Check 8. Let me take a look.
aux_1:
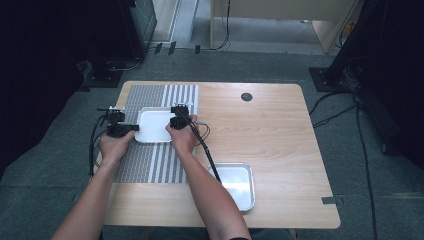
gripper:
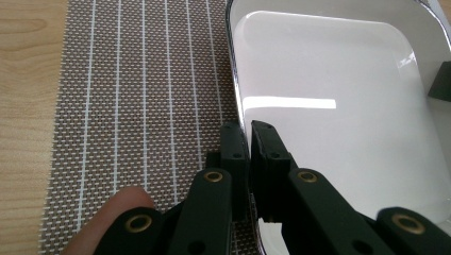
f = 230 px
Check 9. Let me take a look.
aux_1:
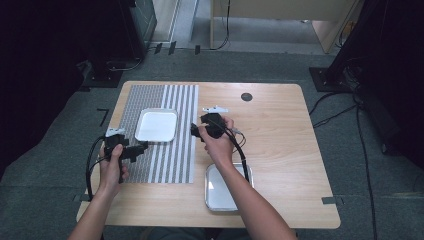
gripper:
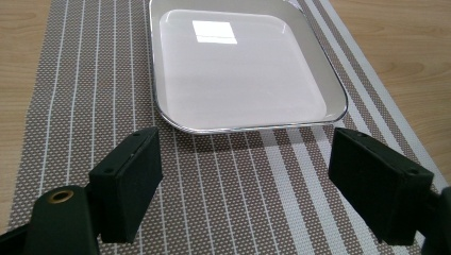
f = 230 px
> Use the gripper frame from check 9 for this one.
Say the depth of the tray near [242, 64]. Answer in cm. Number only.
20.5
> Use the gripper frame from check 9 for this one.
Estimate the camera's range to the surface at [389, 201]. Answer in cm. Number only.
6.6
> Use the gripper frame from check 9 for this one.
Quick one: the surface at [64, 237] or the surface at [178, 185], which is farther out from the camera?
surface at [178, 185]
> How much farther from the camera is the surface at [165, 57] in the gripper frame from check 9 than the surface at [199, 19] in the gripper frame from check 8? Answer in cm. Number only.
5.1
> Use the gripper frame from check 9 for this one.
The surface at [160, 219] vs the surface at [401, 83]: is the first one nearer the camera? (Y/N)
Y
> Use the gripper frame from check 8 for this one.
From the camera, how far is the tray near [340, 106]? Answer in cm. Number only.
13.8
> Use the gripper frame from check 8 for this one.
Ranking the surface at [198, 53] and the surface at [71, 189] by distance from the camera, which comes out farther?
surface at [198, 53]
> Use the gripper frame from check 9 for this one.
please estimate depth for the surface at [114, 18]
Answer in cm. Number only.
20.0
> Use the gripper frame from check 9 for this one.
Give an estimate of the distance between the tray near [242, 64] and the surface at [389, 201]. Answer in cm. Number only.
16.2
